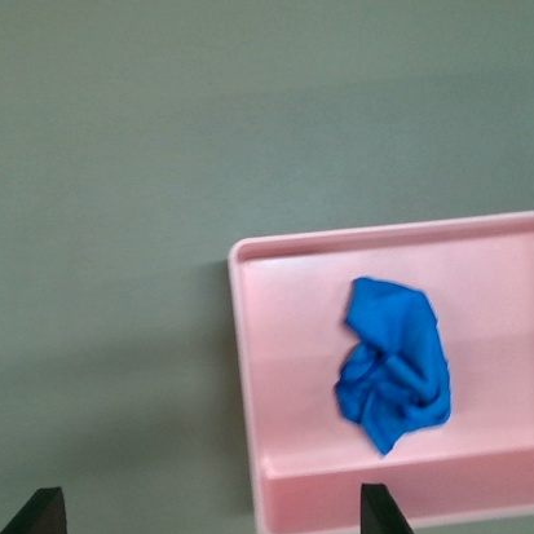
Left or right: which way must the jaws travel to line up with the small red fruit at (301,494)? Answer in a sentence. I don't see a small red fruit.
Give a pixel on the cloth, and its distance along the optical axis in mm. (393,366), 439 mm
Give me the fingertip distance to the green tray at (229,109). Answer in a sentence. I'd need a view that shows the green tray, and this one doesn't.
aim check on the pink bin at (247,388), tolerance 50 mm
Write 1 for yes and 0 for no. 1
